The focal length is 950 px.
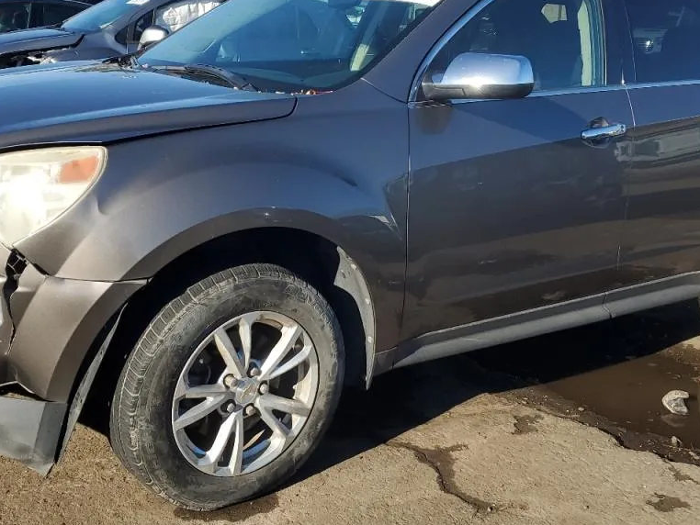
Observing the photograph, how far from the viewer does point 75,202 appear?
263cm

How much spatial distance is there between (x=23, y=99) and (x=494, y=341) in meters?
1.94

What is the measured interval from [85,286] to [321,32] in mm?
1601

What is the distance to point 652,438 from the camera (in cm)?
393

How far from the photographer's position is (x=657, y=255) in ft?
13.8

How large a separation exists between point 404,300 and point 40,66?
1.86 metres

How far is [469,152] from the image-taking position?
11.1 feet

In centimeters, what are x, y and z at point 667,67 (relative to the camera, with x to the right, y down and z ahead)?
(140, -86, 421)

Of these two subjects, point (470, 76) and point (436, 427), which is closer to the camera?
point (470, 76)

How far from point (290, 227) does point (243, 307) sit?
0.95ft

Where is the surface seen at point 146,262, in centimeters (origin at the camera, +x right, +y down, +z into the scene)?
(-58, 0, 268)

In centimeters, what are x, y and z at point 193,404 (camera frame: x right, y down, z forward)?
(-50, 45, 299)

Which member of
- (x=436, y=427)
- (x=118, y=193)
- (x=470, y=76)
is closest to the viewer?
(x=118, y=193)

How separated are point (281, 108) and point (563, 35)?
1.44 m

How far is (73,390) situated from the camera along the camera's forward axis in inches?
107

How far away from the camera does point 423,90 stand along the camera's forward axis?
331 cm

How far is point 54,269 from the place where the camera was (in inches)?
103

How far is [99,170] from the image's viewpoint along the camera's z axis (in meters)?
2.67

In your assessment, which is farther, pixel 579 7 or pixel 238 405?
pixel 579 7

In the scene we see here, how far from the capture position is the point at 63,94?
312 cm

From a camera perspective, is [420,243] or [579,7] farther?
[579,7]

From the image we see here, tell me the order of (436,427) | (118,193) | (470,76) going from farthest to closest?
1. (436,427)
2. (470,76)
3. (118,193)

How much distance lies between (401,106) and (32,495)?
5.88 ft
